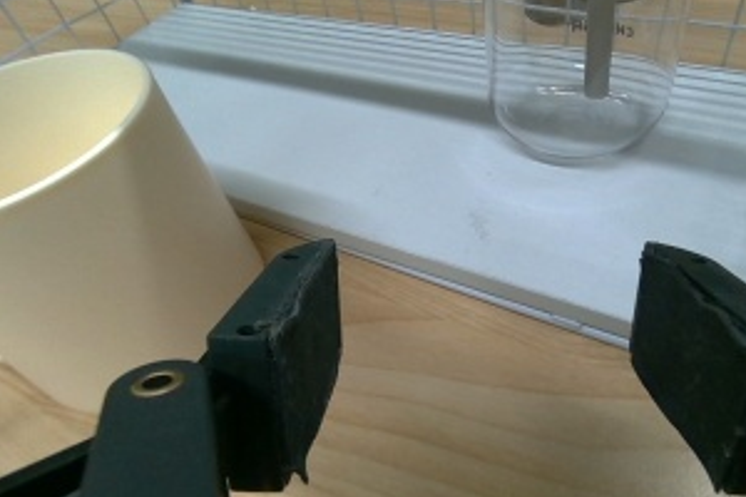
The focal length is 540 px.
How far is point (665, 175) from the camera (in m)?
0.204
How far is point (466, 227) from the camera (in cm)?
20.0
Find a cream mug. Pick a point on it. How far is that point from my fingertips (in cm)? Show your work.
Where the fingertips would meet: at (486, 304), depth ≈ 11.2 cm
Cream mug: at (88, 257), depth ≈ 13.6 cm
Forward = object depth - fingertip depth = 13.6 - 11.2 = 2.4 cm
Right of the fingertips ≈ -9.9 cm
Down from the fingertips ≈ -1.0 cm
Straight-line distance = √(forward² + right² + down²) = √(2.4² + (-9.9)² + (-1.0)²) = 10.2 cm
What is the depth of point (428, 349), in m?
0.187
